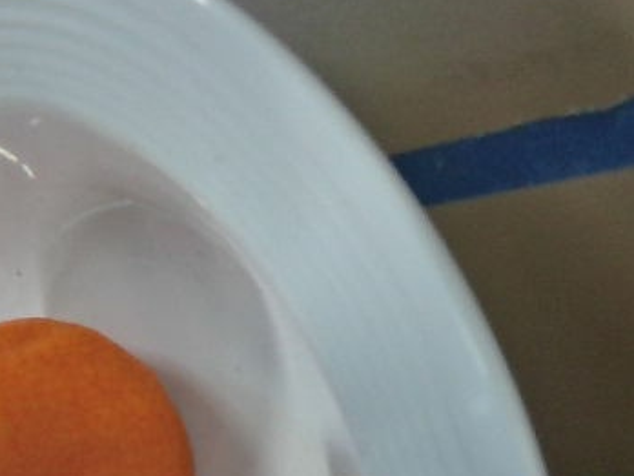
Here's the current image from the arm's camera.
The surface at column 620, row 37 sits 0.121m from the camera.
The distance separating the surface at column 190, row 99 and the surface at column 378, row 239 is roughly 0.040m.
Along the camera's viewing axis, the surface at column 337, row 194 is 0.113m out.
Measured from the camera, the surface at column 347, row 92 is 0.147m away.
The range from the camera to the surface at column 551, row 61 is 0.127m.
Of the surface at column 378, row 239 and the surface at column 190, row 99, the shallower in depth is the surface at column 378, row 239.
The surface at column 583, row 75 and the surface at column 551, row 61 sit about 0.005m from each other.
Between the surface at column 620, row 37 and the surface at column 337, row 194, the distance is 0.046m.
